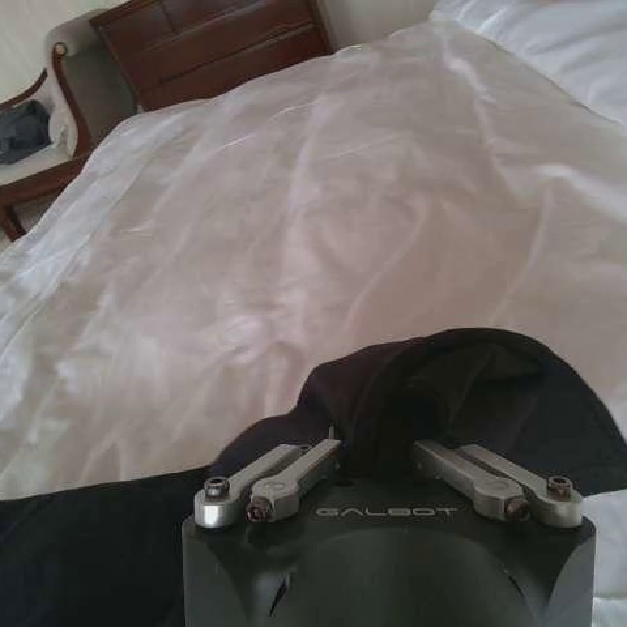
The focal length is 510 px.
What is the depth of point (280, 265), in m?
0.630
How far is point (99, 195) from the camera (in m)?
1.063
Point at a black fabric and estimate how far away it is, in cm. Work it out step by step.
Location: (17, 131)
Edge pixels: (6, 110), (28, 154)
Size in pixels = sqrt((28 - 6)**2 + (154 - 110)**2) = 49 px
Real size ~ 29.1 cm
Distance from the camera = focal length * real size / size in pixels = 510 * 29.1 / 49 = 302.9 cm
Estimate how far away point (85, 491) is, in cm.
45.7
